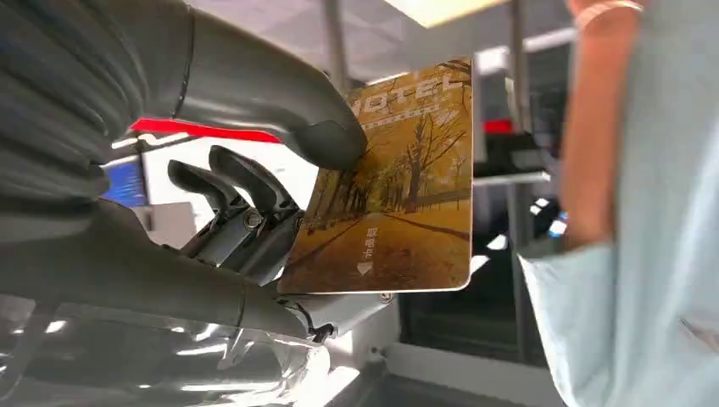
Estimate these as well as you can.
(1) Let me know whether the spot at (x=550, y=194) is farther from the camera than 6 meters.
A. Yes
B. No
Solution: B
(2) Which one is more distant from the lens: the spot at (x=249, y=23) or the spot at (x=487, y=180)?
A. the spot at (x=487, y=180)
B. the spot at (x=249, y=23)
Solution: B
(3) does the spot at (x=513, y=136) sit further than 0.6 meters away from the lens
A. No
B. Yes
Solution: B
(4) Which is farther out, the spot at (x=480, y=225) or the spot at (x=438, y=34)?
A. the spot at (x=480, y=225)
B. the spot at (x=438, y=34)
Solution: A
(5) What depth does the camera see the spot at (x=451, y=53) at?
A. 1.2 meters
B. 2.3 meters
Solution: A
